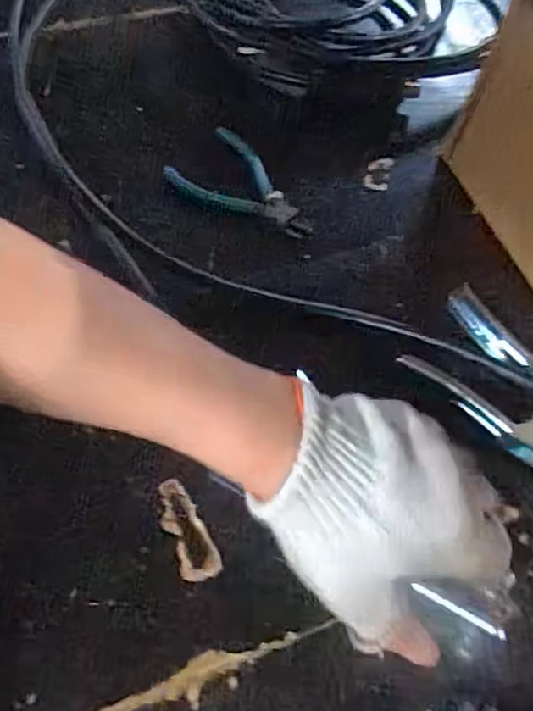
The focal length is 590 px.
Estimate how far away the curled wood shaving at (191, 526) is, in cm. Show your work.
Edges: (166, 480), (206, 581)
Physical span ≈ 6.4 cm
Span in the image = √((206 − 166)² + (581 − 480)²) = 109 px
Distance from the camera = focal length × physical span ÷ span in the image = 590 × 6.4 ÷ 109 = 34.6 cm
